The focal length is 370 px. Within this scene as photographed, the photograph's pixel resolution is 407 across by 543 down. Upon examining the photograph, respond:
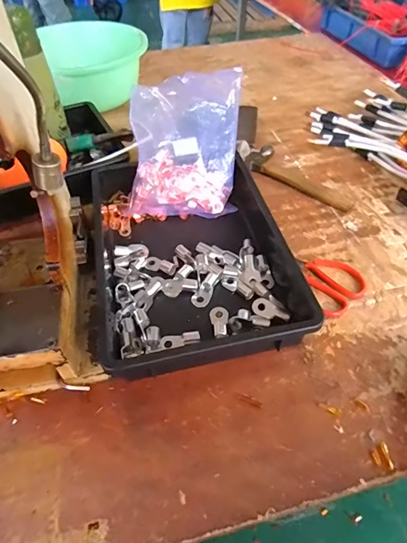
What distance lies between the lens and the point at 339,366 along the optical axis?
436 millimetres

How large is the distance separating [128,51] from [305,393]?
2.673ft

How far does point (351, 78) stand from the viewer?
95.6cm

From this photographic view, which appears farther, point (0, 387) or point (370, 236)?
point (370, 236)

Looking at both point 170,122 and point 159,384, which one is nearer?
point 159,384

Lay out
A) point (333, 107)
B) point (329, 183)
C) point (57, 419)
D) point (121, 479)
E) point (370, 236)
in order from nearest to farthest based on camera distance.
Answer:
1. point (121, 479)
2. point (57, 419)
3. point (370, 236)
4. point (329, 183)
5. point (333, 107)

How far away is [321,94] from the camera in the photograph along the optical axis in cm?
92.0

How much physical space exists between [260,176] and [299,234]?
0.15 meters

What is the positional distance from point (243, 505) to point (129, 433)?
133 millimetres

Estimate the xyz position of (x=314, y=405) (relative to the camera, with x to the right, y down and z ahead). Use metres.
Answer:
(0.122, 0.147, 0.406)

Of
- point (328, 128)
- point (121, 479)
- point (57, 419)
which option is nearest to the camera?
point (121, 479)

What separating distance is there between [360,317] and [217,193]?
282 millimetres

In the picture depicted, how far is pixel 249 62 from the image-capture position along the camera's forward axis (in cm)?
108.5

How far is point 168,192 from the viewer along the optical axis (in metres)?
0.58

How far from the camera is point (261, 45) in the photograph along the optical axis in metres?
1.15

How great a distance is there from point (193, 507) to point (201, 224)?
401 mm

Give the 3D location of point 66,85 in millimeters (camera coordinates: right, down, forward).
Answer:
(-278, -376, 748)

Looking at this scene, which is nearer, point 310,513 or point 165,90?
point 165,90

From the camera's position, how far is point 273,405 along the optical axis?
16.06 inches

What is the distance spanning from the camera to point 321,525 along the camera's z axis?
3.109 ft

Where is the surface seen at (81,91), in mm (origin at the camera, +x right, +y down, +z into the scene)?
(-260, -382, 786)

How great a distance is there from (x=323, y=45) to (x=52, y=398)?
1.25 m

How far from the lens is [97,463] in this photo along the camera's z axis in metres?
0.37
